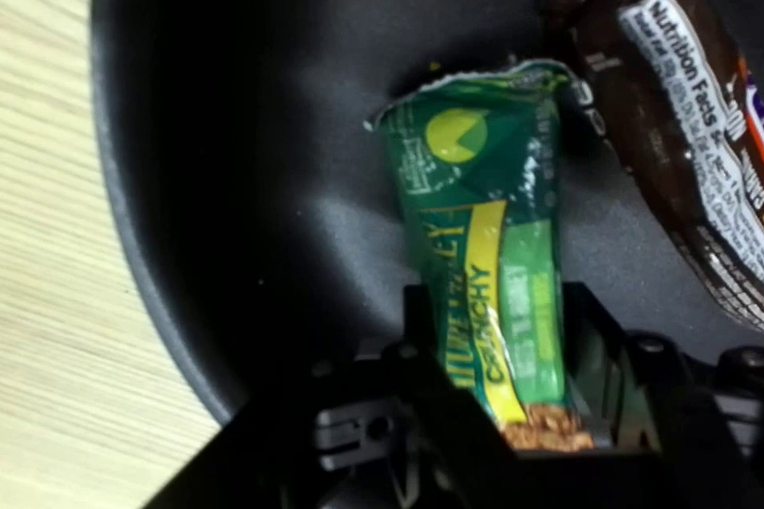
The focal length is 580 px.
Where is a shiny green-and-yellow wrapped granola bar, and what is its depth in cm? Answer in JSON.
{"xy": [475, 176], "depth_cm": 13.5}
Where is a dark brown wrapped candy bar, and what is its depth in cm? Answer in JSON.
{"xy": [720, 170], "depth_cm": 13.9}
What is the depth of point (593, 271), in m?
0.185
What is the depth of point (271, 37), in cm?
14.9
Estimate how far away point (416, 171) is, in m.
0.139
